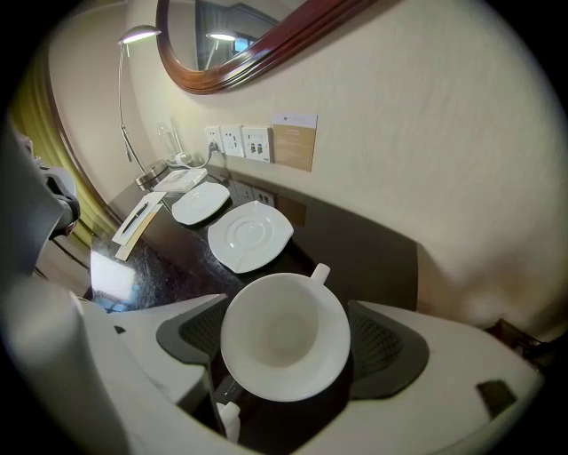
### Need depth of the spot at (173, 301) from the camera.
Maybe 6.3 in.

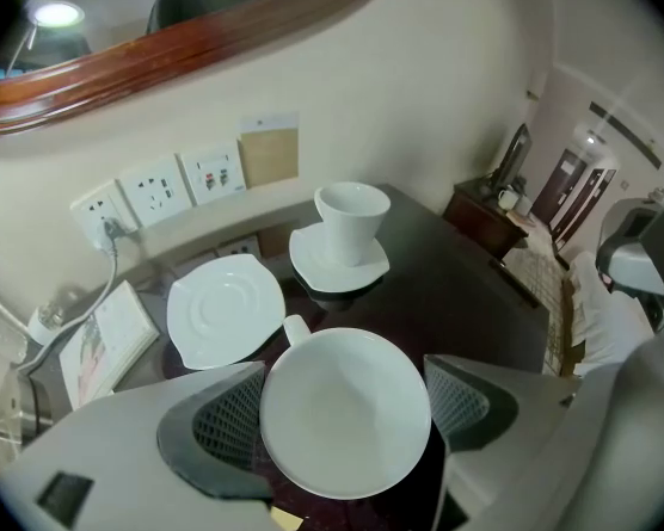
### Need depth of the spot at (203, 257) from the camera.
Maybe 10.2 in.

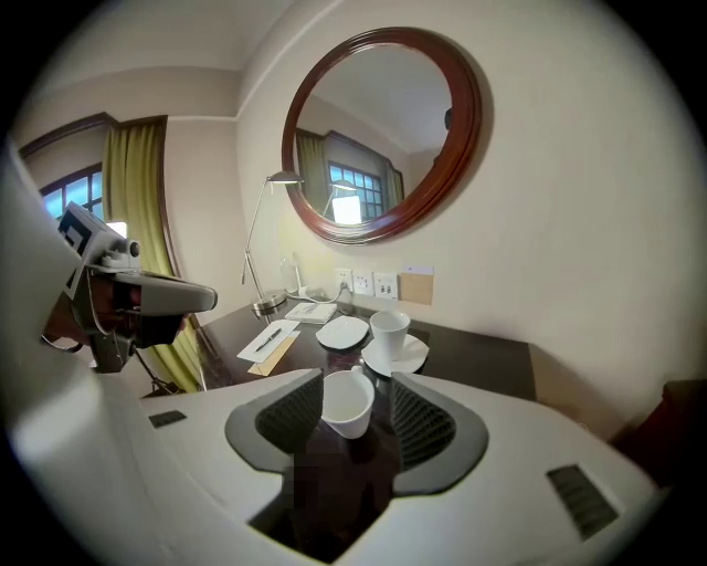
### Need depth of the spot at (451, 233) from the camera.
Maybe 14.7 in.

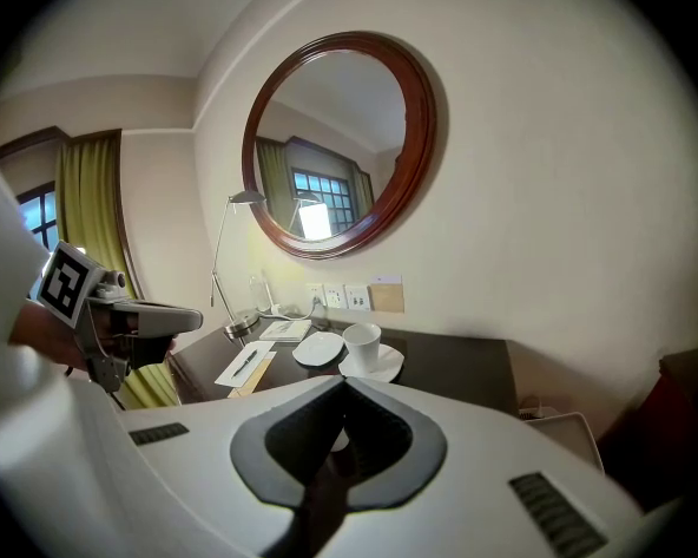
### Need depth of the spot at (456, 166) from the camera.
Maybe 12.9 in.

